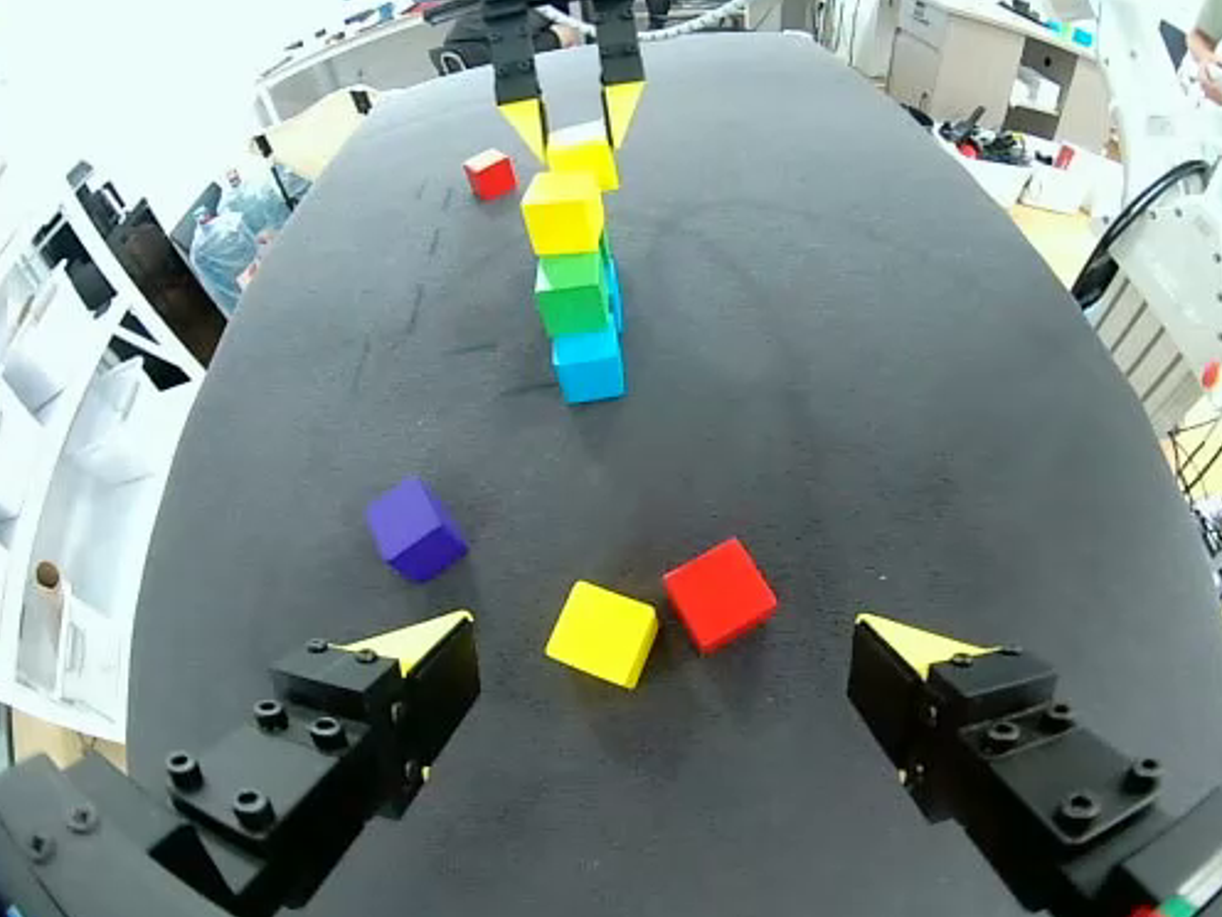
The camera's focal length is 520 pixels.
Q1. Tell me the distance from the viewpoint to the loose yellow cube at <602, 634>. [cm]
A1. 17.2 cm.

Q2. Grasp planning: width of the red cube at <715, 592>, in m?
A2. 0.034 m.

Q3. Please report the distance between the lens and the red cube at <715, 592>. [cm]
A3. 17.8 cm.

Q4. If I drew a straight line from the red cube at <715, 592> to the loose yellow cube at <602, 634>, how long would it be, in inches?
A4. 1.7 in.

